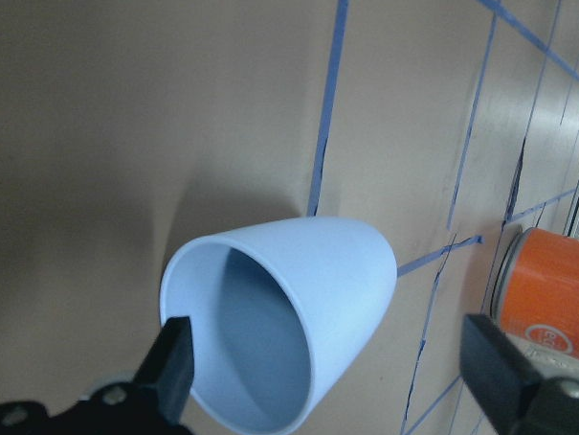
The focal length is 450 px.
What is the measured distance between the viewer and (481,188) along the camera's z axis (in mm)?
513

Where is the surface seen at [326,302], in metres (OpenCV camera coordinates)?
(0.013, 0.030, 0.158)

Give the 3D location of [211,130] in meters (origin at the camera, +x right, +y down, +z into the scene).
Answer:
(-0.033, -0.037, 0.190)

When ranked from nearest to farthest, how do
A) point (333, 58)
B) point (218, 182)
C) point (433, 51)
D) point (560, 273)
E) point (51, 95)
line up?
point (51, 95)
point (218, 182)
point (333, 58)
point (433, 51)
point (560, 273)

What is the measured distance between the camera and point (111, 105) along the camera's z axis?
0.504 feet

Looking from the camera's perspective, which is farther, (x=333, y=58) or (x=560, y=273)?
(x=560, y=273)

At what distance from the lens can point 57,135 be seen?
143 millimetres

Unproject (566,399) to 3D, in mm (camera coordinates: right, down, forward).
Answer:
(58, 38, 93)

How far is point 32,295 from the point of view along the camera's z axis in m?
0.15

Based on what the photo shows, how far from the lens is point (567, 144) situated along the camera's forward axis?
2.879ft

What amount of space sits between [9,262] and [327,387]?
11.7 cm

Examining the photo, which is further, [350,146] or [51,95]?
[350,146]

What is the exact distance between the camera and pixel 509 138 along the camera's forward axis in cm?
54.7

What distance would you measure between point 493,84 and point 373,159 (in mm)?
226

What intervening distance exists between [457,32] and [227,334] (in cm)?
29.5

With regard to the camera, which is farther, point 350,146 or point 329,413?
point 329,413

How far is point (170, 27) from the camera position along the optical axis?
162 millimetres

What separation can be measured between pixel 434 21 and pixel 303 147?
6.21 inches

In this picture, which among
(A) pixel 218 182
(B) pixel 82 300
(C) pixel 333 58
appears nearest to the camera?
(B) pixel 82 300

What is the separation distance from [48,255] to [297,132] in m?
0.13

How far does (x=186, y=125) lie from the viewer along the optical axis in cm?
17.9

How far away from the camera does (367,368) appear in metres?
0.40

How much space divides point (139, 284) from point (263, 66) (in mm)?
109
